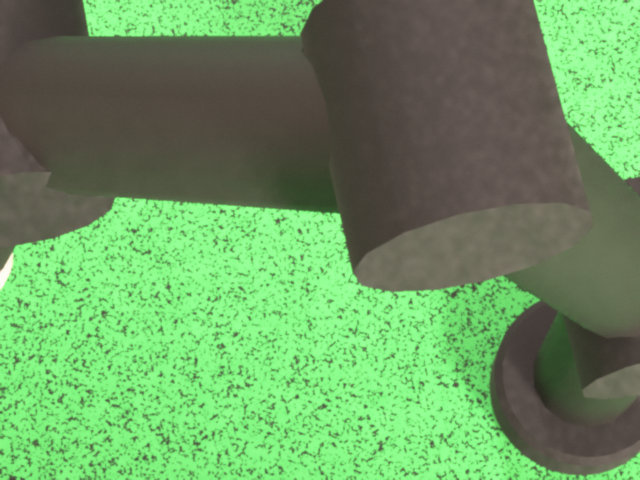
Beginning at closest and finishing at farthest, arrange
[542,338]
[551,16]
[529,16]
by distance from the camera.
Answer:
[529,16]
[542,338]
[551,16]

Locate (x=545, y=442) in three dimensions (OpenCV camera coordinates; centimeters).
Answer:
(11.8, 10.6, 88.1)

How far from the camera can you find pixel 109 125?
0.55 metres

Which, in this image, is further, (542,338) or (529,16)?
(542,338)

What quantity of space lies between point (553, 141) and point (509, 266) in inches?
2.16

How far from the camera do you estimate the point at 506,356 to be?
35.25 inches

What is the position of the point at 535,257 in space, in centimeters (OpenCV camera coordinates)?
(6.6, 0.5, 51.8)

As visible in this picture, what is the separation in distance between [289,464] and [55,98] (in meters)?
0.39

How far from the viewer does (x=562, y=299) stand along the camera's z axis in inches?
24.66

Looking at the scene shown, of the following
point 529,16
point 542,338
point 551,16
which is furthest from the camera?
point 551,16

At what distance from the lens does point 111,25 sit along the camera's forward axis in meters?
0.99

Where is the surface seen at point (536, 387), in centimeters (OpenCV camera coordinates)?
(11.4, 7.8, 88.6)

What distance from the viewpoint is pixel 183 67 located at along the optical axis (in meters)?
0.54

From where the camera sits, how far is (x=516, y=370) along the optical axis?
0.89 m

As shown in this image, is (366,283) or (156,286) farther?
(156,286)

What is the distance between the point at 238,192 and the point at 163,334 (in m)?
0.41

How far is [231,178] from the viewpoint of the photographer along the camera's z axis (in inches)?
20.94

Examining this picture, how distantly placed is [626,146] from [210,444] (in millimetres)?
294

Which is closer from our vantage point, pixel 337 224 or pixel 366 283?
pixel 366 283

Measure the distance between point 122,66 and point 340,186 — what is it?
101 mm

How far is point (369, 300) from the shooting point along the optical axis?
0.94 metres

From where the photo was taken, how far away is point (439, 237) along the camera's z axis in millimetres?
480

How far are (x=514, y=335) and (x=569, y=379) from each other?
0.08 metres
